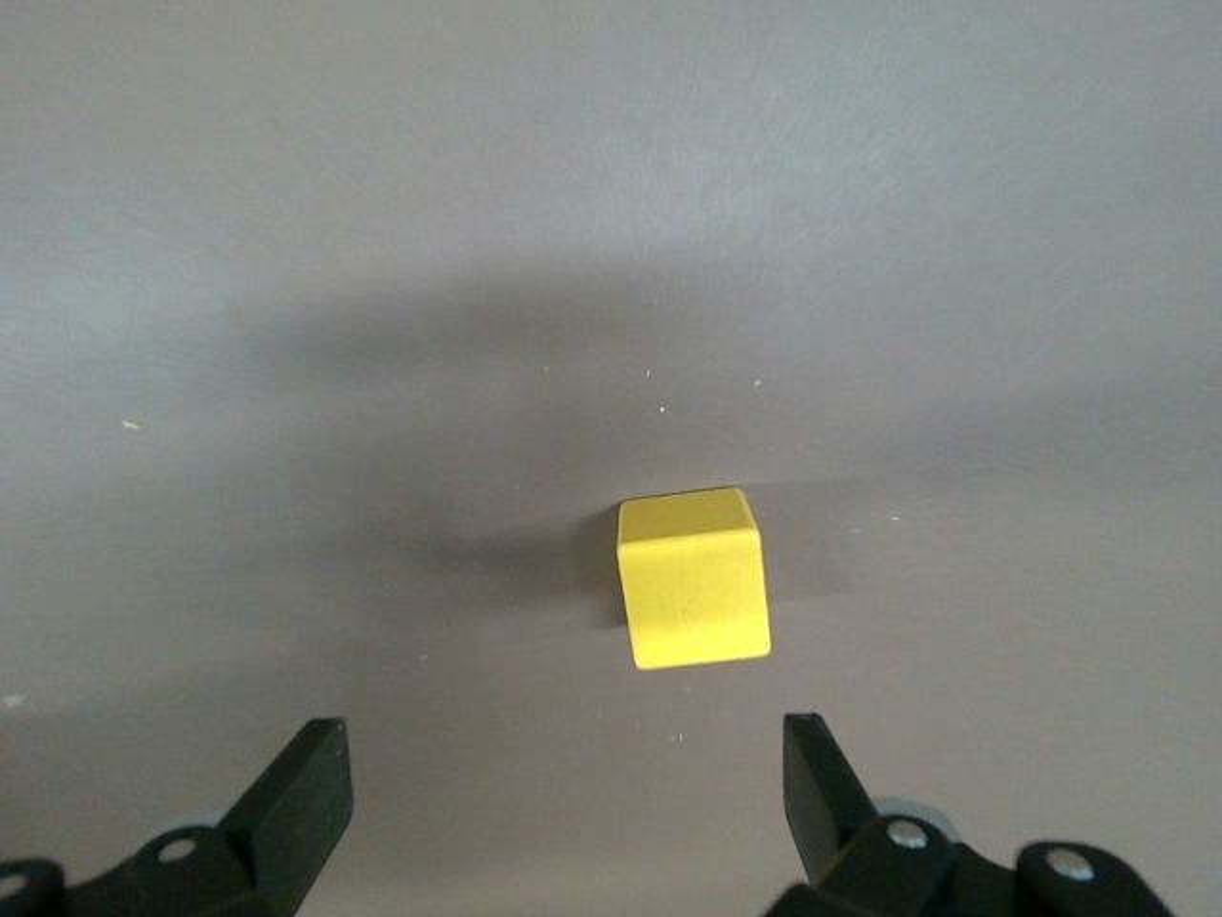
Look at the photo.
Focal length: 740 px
measured depth of the yellow block = 25.6 centimeters
width of the yellow block = 4.9 centimeters
